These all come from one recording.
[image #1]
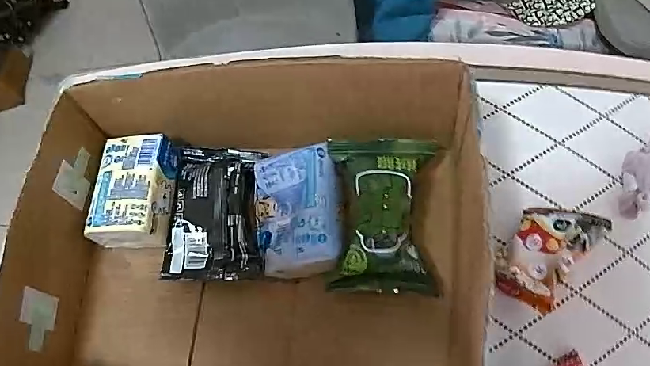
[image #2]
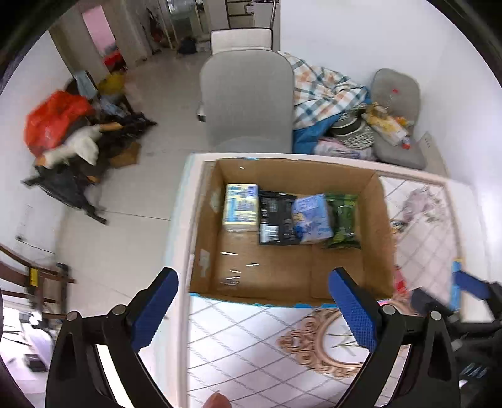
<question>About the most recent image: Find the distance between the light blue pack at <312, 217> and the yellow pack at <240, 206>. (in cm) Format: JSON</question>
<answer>{"answer_cm": 14.3}</answer>
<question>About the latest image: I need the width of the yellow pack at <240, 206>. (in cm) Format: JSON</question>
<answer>{"answer_cm": 6.5}</answer>
